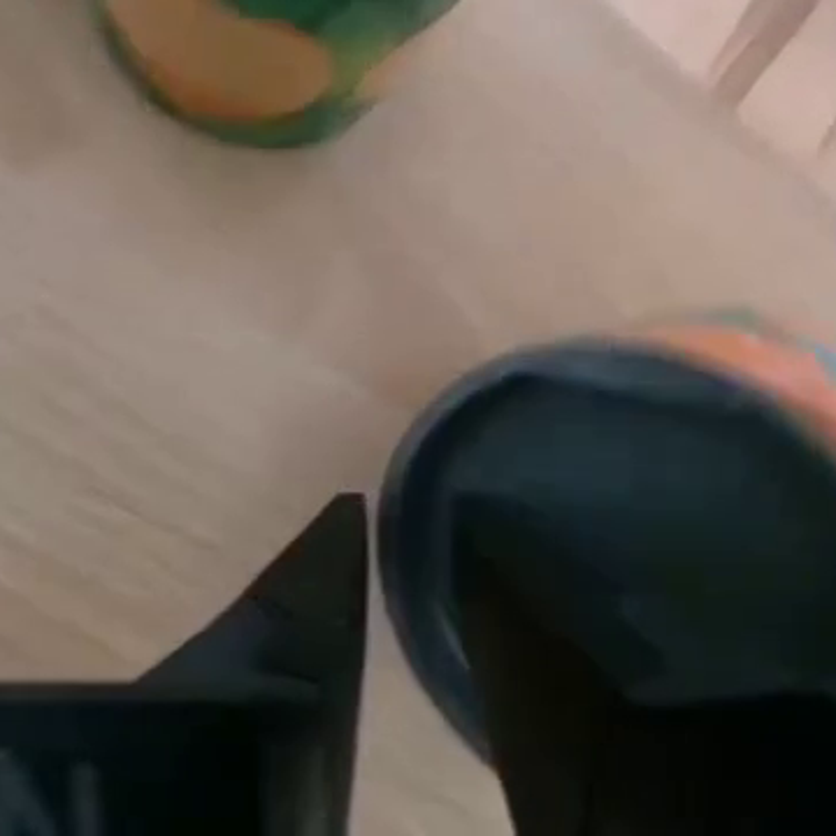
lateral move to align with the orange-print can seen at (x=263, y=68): 2.1 cm to the left
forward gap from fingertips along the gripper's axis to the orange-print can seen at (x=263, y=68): 2.8 cm
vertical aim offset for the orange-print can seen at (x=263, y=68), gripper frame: 6.5 cm up
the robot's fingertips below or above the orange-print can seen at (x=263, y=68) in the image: below
